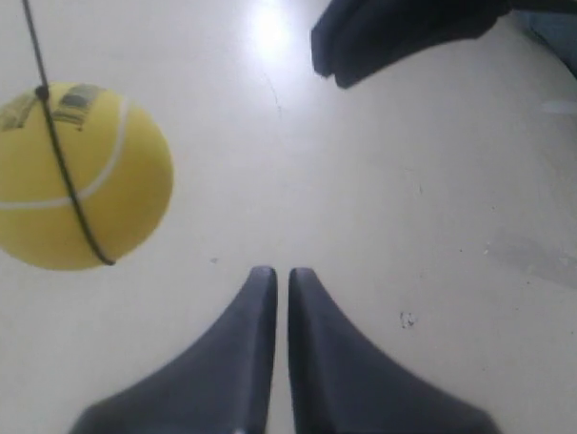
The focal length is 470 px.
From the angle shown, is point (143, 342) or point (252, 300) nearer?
point (252, 300)

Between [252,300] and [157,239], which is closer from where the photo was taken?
[252,300]

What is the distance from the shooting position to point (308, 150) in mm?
386

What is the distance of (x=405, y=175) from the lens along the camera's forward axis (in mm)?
369

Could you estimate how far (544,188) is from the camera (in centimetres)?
36.4

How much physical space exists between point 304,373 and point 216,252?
0.822ft

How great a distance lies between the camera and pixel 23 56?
1.560 ft

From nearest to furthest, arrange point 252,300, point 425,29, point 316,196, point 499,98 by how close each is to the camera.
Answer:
1. point 252,300
2. point 425,29
3. point 316,196
4. point 499,98

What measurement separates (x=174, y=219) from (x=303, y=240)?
0.302 ft

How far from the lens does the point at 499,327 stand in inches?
11.21

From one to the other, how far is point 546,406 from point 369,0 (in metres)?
0.225

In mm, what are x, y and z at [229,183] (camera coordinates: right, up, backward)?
(-45, 26, -358)

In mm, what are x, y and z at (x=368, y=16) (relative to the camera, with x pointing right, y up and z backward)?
(30, 76, -174)

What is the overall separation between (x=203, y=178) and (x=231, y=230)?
58mm

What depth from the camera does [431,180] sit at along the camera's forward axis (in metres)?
0.365

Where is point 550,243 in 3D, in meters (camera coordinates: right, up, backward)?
(0.182, -0.018, -0.329)

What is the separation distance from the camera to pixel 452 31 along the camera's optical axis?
0.180 m

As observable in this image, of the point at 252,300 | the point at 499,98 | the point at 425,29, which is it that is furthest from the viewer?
the point at 499,98

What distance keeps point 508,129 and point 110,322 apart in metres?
0.353

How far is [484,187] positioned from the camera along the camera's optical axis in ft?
1.189

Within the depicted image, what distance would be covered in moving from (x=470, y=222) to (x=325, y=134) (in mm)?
139

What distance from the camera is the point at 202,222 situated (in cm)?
33.2

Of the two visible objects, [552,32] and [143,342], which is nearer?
[143,342]
